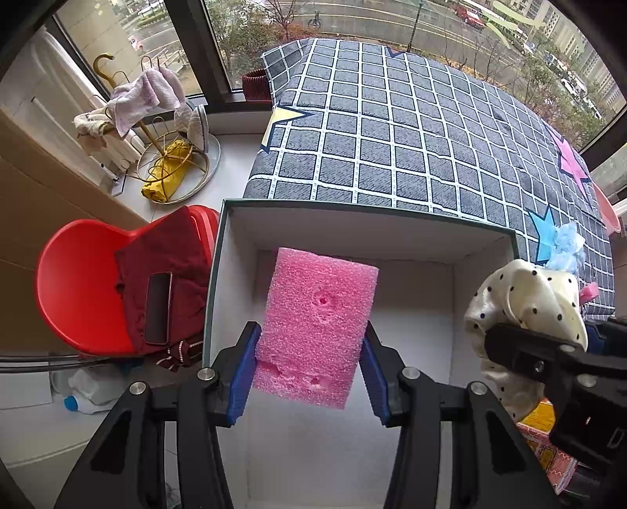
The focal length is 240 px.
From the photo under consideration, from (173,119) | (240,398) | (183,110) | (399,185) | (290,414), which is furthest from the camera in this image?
(173,119)

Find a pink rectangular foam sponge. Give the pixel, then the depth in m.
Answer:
(318, 329), 0.103 m

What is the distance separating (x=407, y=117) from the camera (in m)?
0.267

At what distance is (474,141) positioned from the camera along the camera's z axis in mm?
261

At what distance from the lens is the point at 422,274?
21.9 centimetres

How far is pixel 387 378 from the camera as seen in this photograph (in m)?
0.076

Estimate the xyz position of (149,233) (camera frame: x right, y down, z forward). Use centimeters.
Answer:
(-38.8, -8.4, 49.6)

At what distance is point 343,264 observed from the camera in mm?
108

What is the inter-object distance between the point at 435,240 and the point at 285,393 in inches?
5.91

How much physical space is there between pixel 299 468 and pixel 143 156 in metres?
1.262

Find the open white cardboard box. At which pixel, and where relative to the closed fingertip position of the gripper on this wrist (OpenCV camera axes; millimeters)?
(368, 231), offset (43, -60, 32)

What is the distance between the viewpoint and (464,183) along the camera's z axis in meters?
0.244

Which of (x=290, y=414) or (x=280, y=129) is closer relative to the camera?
(x=290, y=414)

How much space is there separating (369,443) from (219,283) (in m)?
0.203

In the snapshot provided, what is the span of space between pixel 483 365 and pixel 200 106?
3.110 ft

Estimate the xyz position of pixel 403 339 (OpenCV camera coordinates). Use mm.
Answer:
(89, 67, 207)

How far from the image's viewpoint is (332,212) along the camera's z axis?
138 mm

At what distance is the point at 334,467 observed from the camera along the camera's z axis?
0.179 m

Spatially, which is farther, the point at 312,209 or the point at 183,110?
the point at 183,110
